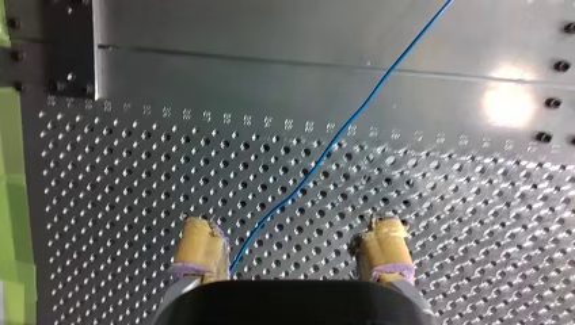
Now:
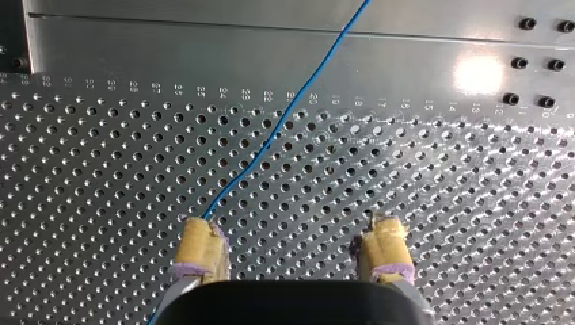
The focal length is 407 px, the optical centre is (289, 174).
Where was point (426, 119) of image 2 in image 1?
[460, 154]
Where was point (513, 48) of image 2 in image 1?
[546, 88]
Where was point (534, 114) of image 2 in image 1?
[567, 153]
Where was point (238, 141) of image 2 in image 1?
[278, 168]
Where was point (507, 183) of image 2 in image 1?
[539, 219]
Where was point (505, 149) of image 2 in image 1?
[536, 186]
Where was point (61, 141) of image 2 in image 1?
[116, 162]
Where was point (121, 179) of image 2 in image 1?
[168, 199]
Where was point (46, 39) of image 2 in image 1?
[110, 69]
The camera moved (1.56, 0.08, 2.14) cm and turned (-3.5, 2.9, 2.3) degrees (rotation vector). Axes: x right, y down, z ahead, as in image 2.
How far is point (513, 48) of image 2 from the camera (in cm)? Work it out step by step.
Same point in image 1: (546, 88)
Lens distortion: small
Corrected for the turn = (546, 88) rotated by (3.5, -2.9, -2.3) degrees = (518, 55)
Shift in y = 55 - 48 = 7 px, too small to triangulate
Estimated depth ≈ 33.6 cm
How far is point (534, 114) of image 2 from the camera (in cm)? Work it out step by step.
Same point in image 1: (567, 153)
Lens distortion: small
Corrected for the turn = (567, 153) rotated by (3.5, -2.9, -2.3) degrees = (538, 119)
Shift in y = 119 - 114 = 5 px, too small to triangulate
Estimated depth ≈ 35.2 cm
